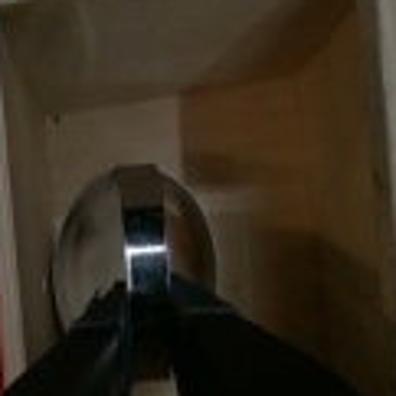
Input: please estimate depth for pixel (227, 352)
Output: 9.8 centimetres
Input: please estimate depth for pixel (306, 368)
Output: 9.2 centimetres
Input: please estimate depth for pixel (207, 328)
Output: 10.6 centimetres
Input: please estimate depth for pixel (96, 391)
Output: 8.5 centimetres
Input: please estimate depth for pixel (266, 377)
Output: 8.9 centimetres
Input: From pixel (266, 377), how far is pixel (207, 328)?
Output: 2.0 centimetres
